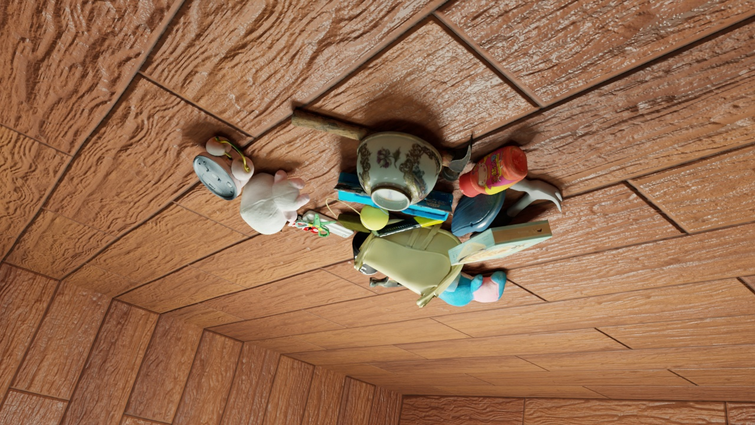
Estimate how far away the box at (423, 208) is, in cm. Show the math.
Opposite edges: (336, 184), (452, 208)
Actual span parallel to the image plane ≈ 24.6 cm
Apparent span = √((452 − 336)² + (208 − 184)²) = 118 px
Focal length ≈ 540 px
Distance = focal length × actual span ÷ apparent span = 540 × 24.6 ÷ 118 = 112.6 cm
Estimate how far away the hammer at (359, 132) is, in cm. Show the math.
Opposite edges: (292, 123), (471, 151)
Actual span parallel to the image plane ≈ 32.9 cm
Apparent span = √((471 − 292)² + (151 − 123)²) = 181 px
Distance = focal length × actual span ÷ apparent span = 540 × 32.9 ÷ 181 = 98.2 cm
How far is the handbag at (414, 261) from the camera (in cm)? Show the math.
Opposite edges: (369, 235), (451, 284)
Actual span parallel to the image plane ≈ 22.5 cm
Apparent span = √((451 − 369)² + (284 − 235)²) = 96 px
Distance = focal length × actual span ÷ apparent span = 540 × 22.5 ÷ 96 = 126.6 cm
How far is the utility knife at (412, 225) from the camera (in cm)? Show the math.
Opposite edges: (375, 235), (443, 220)
Actual span parallel to the image plane ≈ 15.8 cm
Apparent span = √((443 − 375)² + (235 − 220)²) = 70 px
Distance = focal length × actual span ÷ apparent span = 540 × 15.8 ÷ 70 = 121.9 cm
